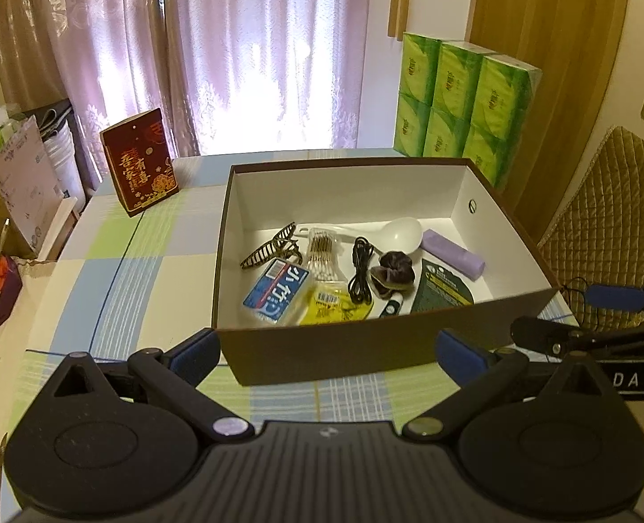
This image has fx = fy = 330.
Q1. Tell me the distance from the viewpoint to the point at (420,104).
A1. The depth is 0.564 m.

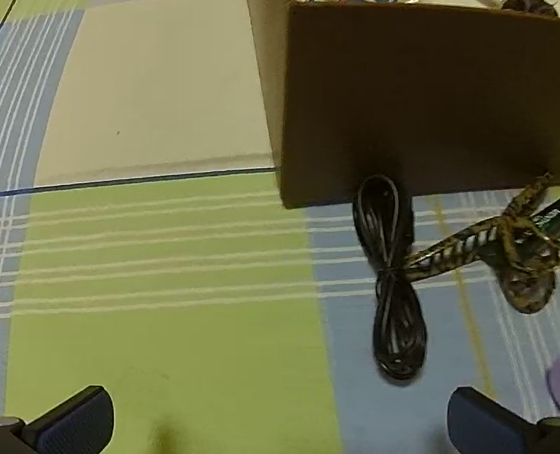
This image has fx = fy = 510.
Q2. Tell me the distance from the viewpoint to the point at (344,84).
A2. The depth is 0.188 m.

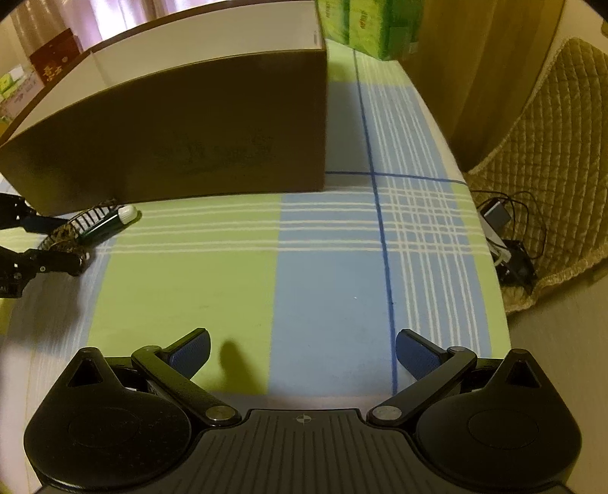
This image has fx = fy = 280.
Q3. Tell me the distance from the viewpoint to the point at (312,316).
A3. The depth is 0.176 m.

